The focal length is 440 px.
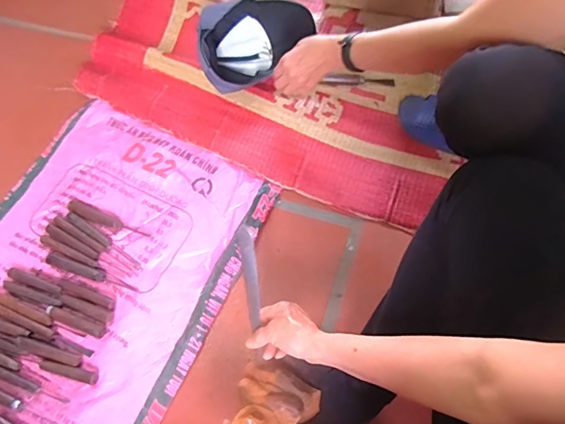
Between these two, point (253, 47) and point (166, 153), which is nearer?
point (166, 153)

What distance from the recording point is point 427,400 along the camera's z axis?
0.431 metres

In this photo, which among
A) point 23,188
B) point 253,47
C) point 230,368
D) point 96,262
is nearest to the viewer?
point 230,368

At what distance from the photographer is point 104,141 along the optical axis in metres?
0.886

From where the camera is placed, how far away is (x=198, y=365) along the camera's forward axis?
68.3cm

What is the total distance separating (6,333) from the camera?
712mm

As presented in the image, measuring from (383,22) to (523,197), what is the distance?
684 millimetres

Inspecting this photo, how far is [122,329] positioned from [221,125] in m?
0.423

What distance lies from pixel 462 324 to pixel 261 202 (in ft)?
1.385

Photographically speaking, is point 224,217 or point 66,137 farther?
point 66,137

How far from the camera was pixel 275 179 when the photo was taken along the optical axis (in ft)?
2.722

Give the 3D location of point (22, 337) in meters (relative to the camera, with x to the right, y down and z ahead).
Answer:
(-0.436, 0.211, 0.709)

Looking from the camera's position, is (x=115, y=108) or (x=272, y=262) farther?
(x=115, y=108)

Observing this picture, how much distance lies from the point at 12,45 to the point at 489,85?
108.1 centimetres

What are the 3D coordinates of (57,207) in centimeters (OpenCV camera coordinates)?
(-42.3, -0.5, 82.4)

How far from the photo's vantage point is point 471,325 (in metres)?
0.486

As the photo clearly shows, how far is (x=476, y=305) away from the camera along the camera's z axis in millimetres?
486

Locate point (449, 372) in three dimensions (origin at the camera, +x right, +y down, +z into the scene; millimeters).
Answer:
(157, 152, 409)

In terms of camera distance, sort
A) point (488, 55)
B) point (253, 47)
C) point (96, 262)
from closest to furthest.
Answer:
point (488, 55)
point (96, 262)
point (253, 47)

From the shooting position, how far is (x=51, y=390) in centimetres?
67.6

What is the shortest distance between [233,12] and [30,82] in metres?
0.555

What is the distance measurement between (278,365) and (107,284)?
339 millimetres

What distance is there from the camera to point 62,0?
1.103 m
